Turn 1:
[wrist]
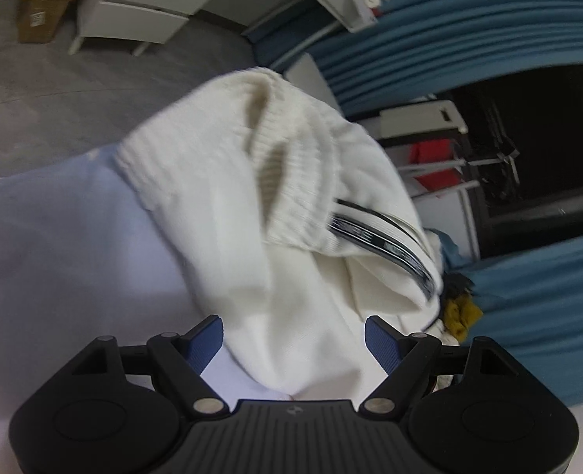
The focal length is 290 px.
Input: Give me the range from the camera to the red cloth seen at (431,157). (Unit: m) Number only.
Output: 1.30
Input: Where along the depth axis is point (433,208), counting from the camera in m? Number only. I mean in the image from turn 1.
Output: 1.57
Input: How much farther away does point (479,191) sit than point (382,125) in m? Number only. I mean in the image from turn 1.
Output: 0.30
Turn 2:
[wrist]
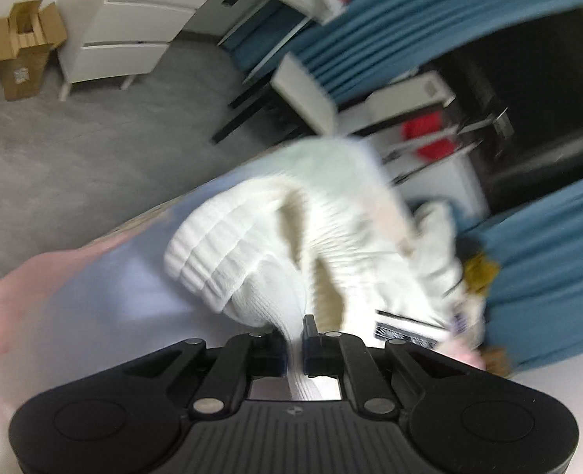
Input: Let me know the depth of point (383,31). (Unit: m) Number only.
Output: 1.33
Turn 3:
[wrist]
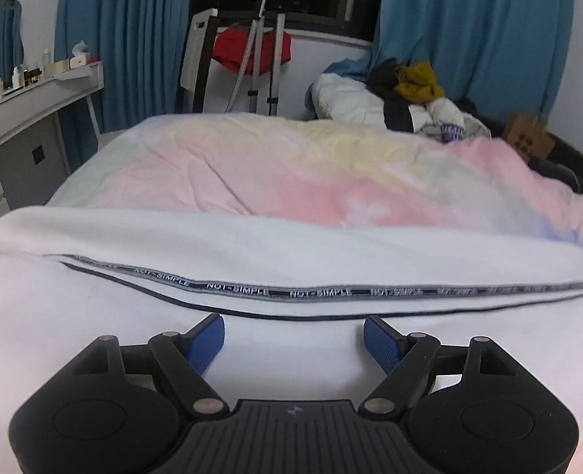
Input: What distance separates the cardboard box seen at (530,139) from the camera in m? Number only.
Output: 1.31
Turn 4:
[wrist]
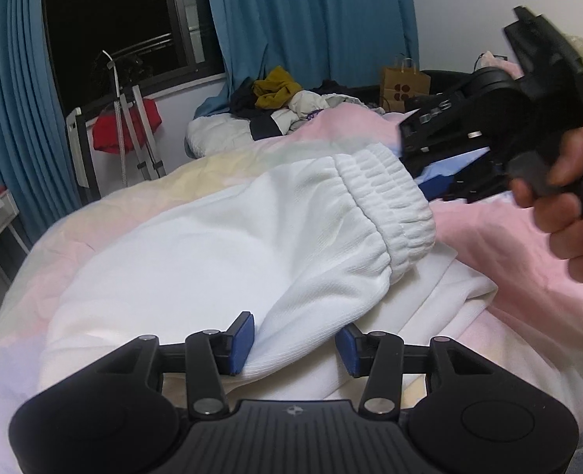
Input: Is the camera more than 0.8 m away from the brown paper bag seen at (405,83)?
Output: yes
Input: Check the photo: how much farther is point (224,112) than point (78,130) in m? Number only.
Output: 0.45
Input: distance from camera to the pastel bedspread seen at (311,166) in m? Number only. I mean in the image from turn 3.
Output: 0.42
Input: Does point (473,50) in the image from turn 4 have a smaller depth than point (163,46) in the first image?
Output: no
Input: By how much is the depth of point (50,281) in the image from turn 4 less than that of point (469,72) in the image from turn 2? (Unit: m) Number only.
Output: 1.05
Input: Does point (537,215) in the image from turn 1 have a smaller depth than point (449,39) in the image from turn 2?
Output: no
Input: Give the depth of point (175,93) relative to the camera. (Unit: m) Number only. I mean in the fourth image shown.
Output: 1.49
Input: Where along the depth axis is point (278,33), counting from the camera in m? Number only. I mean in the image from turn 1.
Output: 1.55
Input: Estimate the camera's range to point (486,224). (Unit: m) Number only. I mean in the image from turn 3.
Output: 0.38
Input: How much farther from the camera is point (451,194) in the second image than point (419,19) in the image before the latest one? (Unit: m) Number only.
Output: 0.45
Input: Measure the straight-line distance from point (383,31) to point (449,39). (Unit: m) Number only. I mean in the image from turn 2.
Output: 0.38
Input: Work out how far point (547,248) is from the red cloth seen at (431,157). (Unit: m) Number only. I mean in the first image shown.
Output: 0.86
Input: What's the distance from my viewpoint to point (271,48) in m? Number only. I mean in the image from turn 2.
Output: 1.59
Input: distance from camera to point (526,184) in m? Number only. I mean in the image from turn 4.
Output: 0.16
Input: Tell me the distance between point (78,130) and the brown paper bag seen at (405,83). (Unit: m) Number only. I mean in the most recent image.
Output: 1.85
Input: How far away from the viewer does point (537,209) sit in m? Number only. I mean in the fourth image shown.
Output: 0.16
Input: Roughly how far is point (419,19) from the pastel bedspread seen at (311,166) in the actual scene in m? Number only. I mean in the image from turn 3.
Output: 1.47
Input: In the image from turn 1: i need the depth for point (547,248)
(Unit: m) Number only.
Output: 1.17
